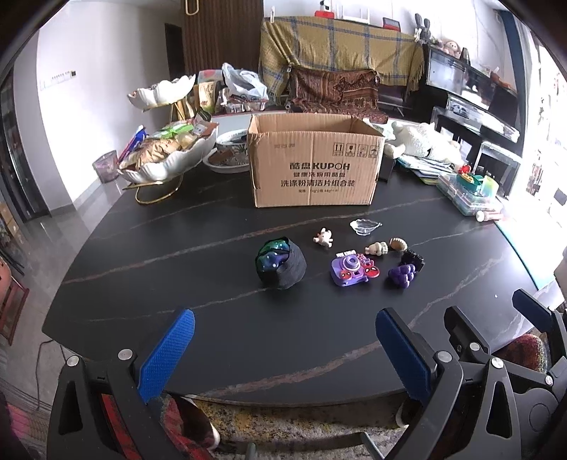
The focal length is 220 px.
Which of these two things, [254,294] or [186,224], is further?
[186,224]

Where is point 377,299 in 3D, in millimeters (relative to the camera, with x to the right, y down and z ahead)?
(127, 73, 274)

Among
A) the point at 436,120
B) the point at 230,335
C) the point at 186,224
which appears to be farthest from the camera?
the point at 436,120

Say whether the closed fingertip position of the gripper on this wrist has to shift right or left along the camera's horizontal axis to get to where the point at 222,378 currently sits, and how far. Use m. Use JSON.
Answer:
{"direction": "left", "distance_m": 0.069}

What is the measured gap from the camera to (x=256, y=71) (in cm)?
131.4

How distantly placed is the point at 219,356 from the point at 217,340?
0.070 ft

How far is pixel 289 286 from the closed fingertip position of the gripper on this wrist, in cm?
14.0

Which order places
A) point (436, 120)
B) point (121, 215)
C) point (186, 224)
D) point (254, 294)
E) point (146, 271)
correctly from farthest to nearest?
1. point (436, 120)
2. point (121, 215)
3. point (186, 224)
4. point (146, 271)
5. point (254, 294)

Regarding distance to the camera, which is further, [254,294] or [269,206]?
[269,206]

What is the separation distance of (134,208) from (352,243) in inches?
20.13

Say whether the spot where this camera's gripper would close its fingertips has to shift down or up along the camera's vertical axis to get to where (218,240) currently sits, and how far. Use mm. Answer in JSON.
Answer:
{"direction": "up", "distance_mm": 45}

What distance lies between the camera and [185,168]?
0.435m

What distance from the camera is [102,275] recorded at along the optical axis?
1.007 ft

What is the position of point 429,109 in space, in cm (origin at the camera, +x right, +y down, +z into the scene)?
(112.0, -105.6, 115.5)

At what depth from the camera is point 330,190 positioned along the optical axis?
0.394 metres

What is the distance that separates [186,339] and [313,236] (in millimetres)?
291

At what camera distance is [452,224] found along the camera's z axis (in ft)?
1.247

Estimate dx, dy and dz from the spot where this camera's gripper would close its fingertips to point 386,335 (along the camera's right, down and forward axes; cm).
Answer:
(5.2, 1.0, -3.6)

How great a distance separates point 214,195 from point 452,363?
19.35 inches

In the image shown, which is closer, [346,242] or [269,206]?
[346,242]

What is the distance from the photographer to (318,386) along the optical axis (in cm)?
20.1

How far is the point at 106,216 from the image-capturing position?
443mm

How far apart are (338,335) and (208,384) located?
0.163 metres

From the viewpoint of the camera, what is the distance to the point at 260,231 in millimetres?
375

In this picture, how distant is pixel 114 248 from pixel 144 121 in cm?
306.8

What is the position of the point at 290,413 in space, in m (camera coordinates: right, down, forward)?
(0.017, 0.458, 0.469)

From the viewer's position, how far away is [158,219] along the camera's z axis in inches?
16.32
